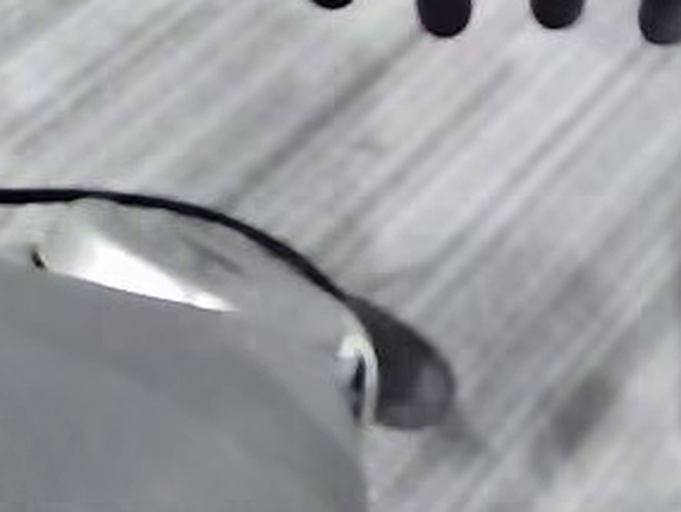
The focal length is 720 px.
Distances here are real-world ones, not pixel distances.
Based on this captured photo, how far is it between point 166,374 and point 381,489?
40.1 centimetres

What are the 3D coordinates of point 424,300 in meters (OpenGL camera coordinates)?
(0.064, -0.033, -0.557)

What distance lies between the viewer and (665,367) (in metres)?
0.54

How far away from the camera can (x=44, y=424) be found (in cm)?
13.4

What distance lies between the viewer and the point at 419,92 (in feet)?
1.93

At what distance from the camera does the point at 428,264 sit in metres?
0.56

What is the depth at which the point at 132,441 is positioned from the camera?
14.6 cm

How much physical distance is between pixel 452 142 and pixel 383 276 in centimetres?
12.3

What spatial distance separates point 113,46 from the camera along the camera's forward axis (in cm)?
61.8

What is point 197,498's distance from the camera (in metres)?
0.15

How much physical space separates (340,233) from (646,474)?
297mm

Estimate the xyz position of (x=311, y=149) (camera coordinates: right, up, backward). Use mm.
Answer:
(-22, 86, -585)

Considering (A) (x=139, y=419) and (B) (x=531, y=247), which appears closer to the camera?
(A) (x=139, y=419)

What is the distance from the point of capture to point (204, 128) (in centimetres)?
59.6

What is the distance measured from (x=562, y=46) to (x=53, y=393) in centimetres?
54.9

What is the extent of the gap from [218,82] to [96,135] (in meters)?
0.10

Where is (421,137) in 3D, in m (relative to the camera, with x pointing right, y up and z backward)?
(0.065, 0.097, -0.581)

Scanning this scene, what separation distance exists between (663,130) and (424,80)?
0.21m

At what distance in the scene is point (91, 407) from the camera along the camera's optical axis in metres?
0.14

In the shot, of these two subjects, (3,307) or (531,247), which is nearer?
(3,307)

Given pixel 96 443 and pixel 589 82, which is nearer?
pixel 96 443
